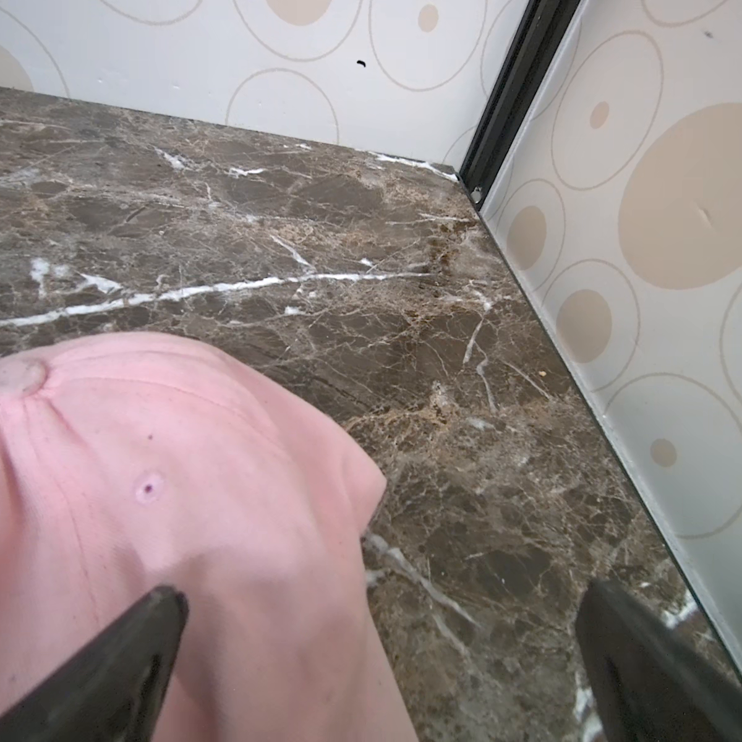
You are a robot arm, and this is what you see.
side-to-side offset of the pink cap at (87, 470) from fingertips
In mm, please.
85 millimetres left

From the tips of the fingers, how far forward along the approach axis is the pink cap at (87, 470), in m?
roughly 0.029 metres

